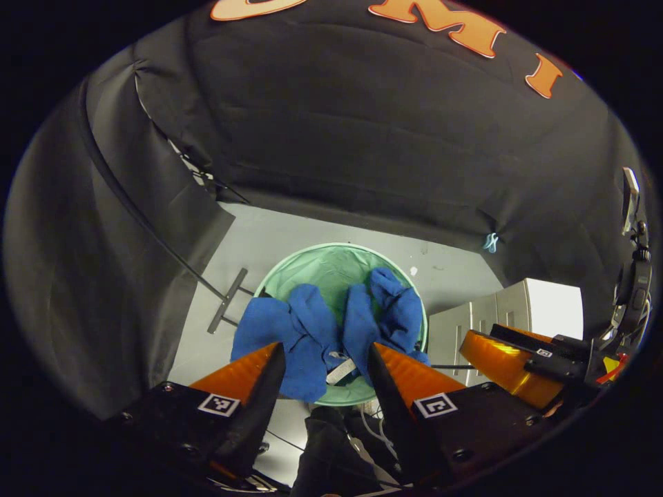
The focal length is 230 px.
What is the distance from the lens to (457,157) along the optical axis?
1.836 feet

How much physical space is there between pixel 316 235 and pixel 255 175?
424 mm

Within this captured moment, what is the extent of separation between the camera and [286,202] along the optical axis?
38.21 inches

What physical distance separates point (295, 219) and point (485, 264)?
3.535 feet

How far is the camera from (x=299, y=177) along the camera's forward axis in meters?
0.809

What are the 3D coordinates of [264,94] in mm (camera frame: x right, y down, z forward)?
(-189, -500, 462)

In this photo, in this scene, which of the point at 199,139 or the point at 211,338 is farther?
the point at 211,338

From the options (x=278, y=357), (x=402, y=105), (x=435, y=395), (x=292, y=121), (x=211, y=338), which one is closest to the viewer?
(x=435, y=395)

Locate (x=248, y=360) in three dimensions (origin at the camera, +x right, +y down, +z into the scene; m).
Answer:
(-0.054, 0.082, 0.119)

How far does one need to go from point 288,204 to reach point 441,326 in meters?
0.862

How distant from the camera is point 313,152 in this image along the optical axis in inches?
26.81

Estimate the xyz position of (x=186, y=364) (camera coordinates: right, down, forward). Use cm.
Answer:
(-71.1, 63.9, 76.4)

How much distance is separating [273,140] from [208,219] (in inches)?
23.48

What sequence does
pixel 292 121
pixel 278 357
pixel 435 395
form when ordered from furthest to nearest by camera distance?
pixel 292 121 → pixel 278 357 → pixel 435 395

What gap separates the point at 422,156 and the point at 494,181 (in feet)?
0.951

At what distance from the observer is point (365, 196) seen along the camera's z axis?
2.798 feet

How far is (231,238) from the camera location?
1028 millimetres

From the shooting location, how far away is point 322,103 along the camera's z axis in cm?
49.2

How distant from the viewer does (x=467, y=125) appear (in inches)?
17.18

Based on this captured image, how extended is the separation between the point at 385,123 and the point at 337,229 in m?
0.630

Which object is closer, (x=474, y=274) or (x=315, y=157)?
(x=315, y=157)

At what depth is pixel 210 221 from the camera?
1.002m

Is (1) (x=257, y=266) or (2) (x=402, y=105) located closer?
(2) (x=402, y=105)
